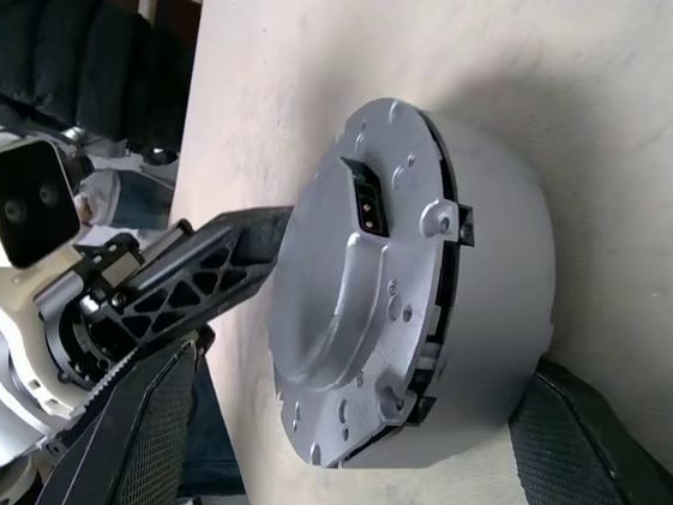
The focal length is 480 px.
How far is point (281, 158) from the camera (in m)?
0.26
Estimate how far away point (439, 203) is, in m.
0.08
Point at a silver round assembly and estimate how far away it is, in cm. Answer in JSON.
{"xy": [412, 330], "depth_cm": 7.9}
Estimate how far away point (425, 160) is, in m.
0.08
